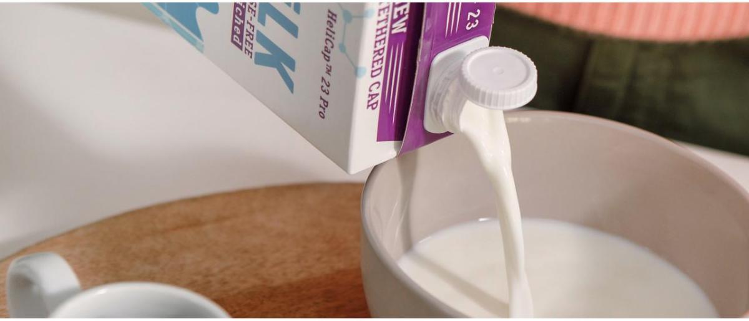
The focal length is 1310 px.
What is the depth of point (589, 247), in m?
0.706
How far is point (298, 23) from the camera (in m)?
0.547
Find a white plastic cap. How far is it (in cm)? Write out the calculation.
Location: (498, 78)
Edges: (459, 73), (537, 85)
Size in the image = √((537 − 459)² + (85 − 73)²) = 79 px
Actual size ≈ 3.3 cm
Distance = focal length × actual size / size in the image = 1310 × 3.3 / 79 = 54.7 cm
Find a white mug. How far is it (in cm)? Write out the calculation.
Location: (102, 301)
Edges: (7, 283), (225, 311)
Size in the image = √((225 − 7)² + (311 − 283)²) = 220 px
Actual size ≈ 9.0 cm
Distance = focal length × actual size / size in the image = 1310 × 9.0 / 220 = 53.6 cm
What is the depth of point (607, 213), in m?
0.711
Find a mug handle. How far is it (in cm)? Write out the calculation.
Location: (39, 284)
Edges: (7, 301), (71, 268)
Size in the image = √((71 − 7)² + (301 − 268)²) = 72 px
Actual size ≈ 2.9 cm
Distance = focal length × actual size / size in the image = 1310 × 2.9 / 72 = 52.8 cm
